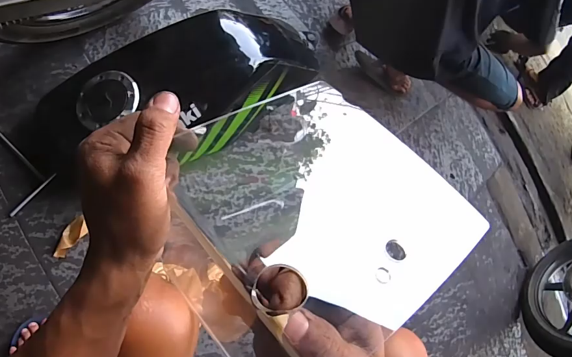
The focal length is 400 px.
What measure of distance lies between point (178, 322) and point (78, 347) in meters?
0.105

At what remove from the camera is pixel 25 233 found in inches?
24.10

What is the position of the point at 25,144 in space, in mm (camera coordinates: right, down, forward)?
(-499, -75, 659)

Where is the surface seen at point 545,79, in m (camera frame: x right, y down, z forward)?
(1.347, -0.508, 1.675)

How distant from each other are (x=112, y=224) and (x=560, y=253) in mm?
1467

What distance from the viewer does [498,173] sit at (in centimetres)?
126.8

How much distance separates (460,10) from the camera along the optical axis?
0.769 m

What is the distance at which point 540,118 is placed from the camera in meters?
1.693

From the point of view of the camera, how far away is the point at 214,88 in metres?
0.686

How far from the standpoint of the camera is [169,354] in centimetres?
30.6

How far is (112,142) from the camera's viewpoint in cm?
24.3

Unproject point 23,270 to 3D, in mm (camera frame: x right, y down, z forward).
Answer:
(-462, 163, 589)

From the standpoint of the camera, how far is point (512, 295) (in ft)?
3.579

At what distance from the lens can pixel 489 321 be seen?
40.17 inches
